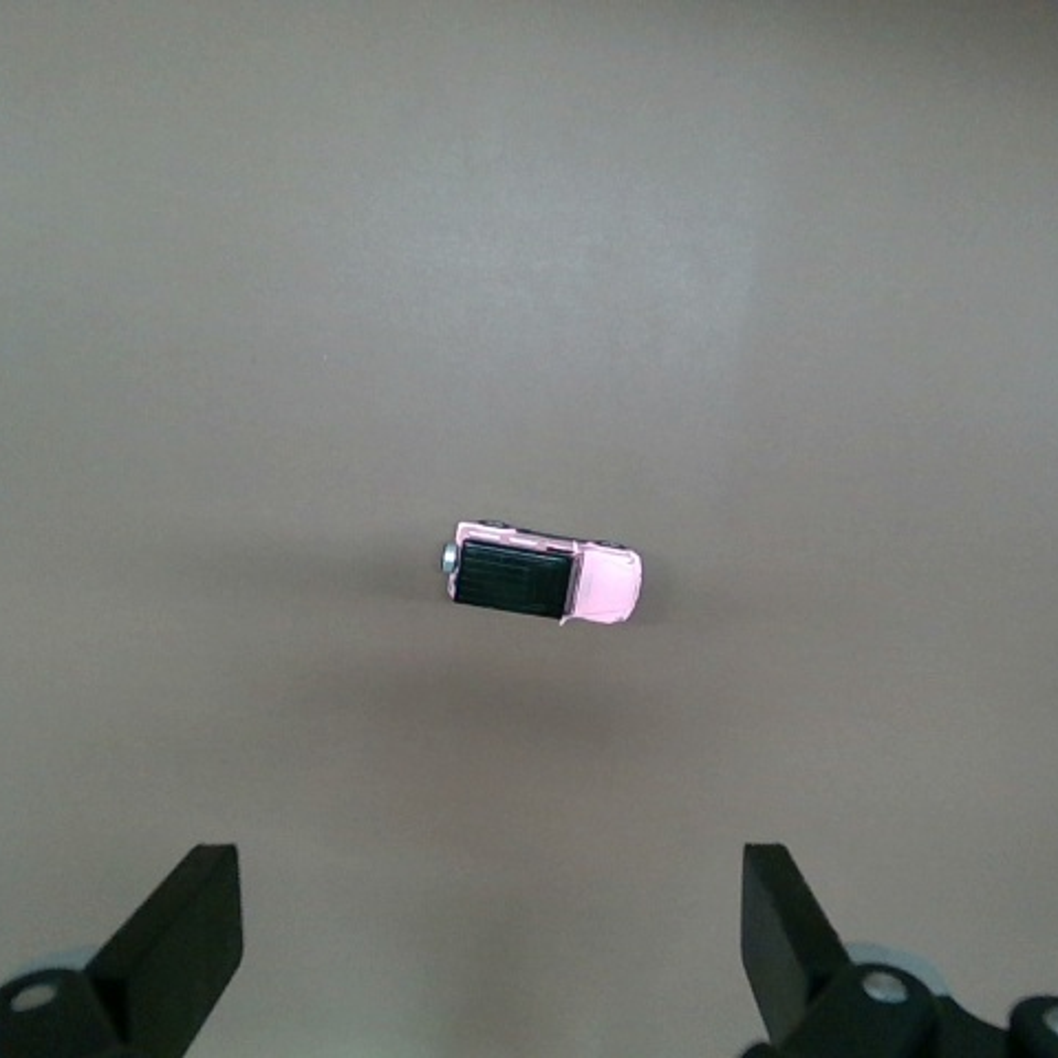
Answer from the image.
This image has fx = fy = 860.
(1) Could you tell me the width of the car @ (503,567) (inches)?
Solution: 2.0
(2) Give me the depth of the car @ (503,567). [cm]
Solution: 53.7
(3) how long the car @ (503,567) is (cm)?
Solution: 12.9
